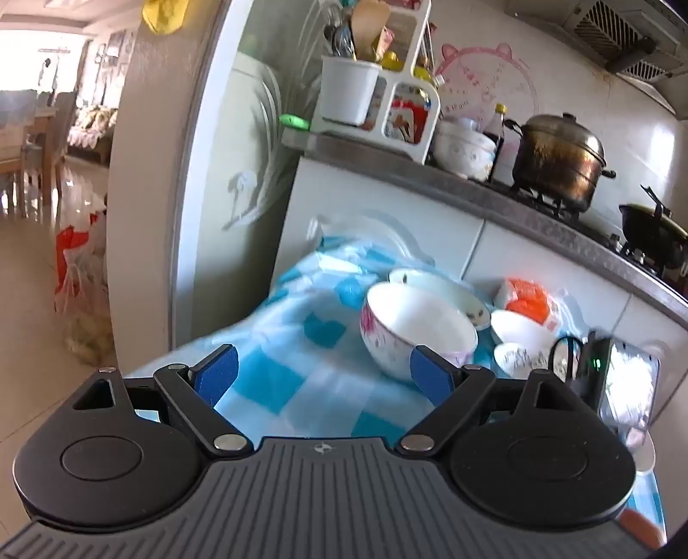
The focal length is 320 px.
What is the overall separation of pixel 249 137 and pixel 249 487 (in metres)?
0.688

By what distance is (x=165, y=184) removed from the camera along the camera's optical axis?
0.572m

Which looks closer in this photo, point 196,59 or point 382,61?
point 196,59

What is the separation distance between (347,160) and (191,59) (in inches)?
15.26

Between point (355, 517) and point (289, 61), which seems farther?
point (289, 61)

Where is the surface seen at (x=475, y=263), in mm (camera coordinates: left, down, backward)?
(-294, -18, -597)

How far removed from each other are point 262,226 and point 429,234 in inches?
16.15

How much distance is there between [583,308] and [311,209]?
2.135ft

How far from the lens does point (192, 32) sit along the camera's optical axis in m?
0.438

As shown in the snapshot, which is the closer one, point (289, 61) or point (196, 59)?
point (196, 59)

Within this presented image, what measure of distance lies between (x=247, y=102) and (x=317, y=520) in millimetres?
681

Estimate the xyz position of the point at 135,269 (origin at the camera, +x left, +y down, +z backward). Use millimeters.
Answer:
(477, -7, -692)

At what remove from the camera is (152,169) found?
57.6 centimetres

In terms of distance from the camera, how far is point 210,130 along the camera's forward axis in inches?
20.60

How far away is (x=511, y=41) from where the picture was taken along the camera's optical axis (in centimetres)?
68.9

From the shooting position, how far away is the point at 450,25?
0.748 m

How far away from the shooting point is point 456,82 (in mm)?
809

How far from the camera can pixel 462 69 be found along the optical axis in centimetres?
78.9

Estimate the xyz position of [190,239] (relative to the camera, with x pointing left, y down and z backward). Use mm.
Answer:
(275, -66, -598)

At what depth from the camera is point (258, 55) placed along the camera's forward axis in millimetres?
531

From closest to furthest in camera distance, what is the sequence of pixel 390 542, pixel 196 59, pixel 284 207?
1. pixel 390 542
2. pixel 196 59
3. pixel 284 207

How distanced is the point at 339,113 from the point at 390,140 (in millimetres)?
118

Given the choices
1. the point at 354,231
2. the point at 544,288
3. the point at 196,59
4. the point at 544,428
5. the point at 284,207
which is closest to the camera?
the point at 544,428
